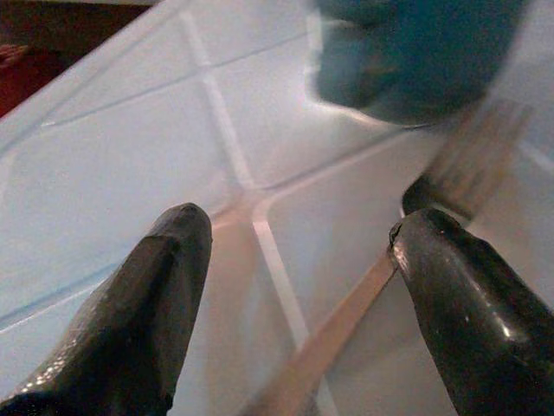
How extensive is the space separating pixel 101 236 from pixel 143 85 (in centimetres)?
9.8

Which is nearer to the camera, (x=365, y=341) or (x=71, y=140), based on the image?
(x=365, y=341)

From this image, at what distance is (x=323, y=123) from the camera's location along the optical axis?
0.149 meters

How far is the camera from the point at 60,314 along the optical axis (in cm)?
11.0

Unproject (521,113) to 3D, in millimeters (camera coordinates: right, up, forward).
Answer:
(92, 34, 132)

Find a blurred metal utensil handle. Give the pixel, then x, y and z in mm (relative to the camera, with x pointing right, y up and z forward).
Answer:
(320, 347), at (11, -37, 91)

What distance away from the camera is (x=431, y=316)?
79 millimetres

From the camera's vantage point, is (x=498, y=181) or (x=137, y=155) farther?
(x=137, y=155)

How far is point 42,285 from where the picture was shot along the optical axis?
0.384 ft

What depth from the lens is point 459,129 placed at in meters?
0.132

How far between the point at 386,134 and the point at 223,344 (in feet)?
0.321

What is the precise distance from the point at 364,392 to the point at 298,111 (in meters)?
0.114

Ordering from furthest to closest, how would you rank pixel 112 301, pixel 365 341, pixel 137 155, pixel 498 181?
pixel 137 155 > pixel 498 181 > pixel 365 341 > pixel 112 301

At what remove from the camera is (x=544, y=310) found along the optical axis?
6.1 cm

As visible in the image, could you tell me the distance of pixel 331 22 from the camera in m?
0.107

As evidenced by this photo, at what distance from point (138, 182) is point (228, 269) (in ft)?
0.194

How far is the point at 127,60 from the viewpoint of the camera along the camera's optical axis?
209 mm

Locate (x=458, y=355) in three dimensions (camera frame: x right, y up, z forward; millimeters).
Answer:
(36, -31, 70)
